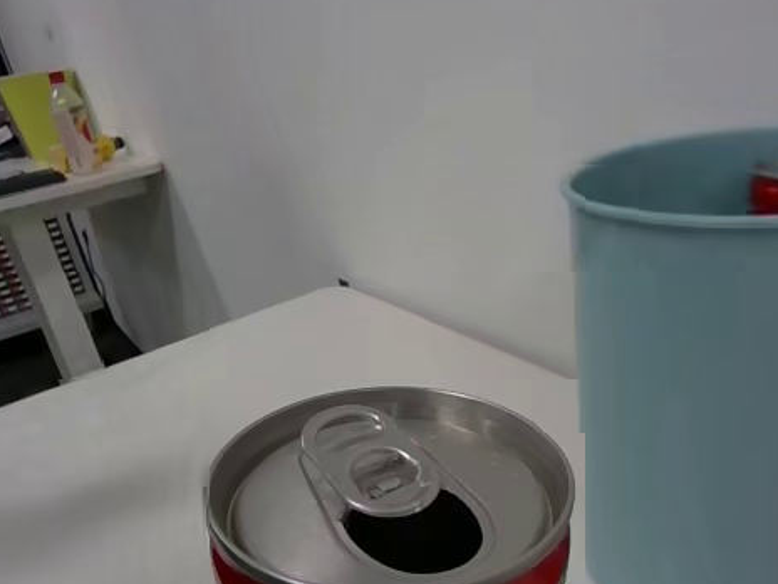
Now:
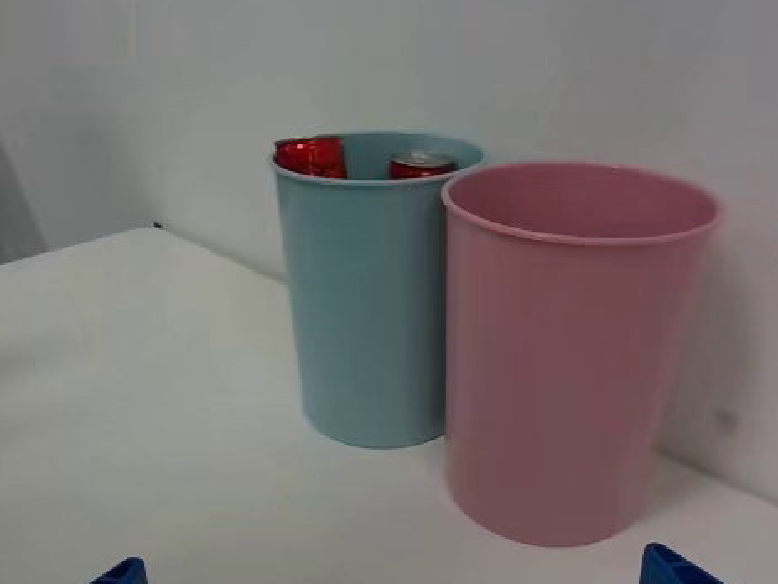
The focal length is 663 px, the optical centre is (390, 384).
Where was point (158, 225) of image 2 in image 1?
[344, 283]
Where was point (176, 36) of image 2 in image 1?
[369, 56]
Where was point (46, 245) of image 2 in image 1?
[227, 312]
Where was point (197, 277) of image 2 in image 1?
[398, 349]
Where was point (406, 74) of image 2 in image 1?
[745, 41]
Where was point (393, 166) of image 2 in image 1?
[758, 183]
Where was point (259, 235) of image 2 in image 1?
[475, 293]
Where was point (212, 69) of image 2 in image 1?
[415, 89]
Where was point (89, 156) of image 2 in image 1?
[268, 211]
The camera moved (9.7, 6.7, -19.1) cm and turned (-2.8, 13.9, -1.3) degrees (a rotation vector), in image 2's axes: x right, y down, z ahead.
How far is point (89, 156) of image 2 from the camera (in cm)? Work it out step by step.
Match in image 1: (268, 211)
Lens distortion: small
Corrected for the turn = (268, 211) rotated by (2.8, -13.9, 1.3) degrees = (92, 156)
Shift in x = 92 − 89 = 3 px, too small to triangulate
Depth ≈ 114.6 cm
